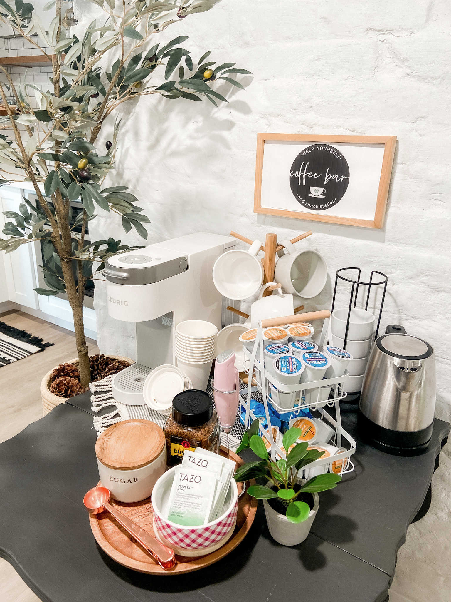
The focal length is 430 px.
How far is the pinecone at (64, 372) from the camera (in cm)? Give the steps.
Opposite edges: (51, 376), (80, 376)
Real span ≈ 11.5 cm
Span in the image = 80 − 51 = 29 px
Depth = focal length × real span ÷ span in the image = 430 × 11.5 ÷ 29 = 170.5 cm
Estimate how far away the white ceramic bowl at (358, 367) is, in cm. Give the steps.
Opposite edges: (347, 366), (366, 366)
Real span ≈ 5.0 cm
Span in the image = 366 − 347 = 19 px
Depth = focal length × real span ÷ span in the image = 430 × 5.0 ÷ 19 = 113.2 cm
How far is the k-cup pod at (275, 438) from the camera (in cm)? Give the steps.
Opposite edges: (265, 445), (281, 433)
Real span ≈ 4.5 cm
Span in the image = √((281 − 265)² + (445 − 433)²) = 20 px
Depth = focal length × real span ÷ span in the image = 430 × 4.5 ÷ 20 = 96.8 cm
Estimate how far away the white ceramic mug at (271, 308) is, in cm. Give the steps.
Opposite edges: (251, 327), (292, 294)
Real span ≈ 14.7 cm
Span in the image = √((292 − 251)² + (327 − 294)²) = 53 px
Depth = focal length × real span ÷ span in the image = 430 × 14.7 ÷ 53 = 119.3 cm
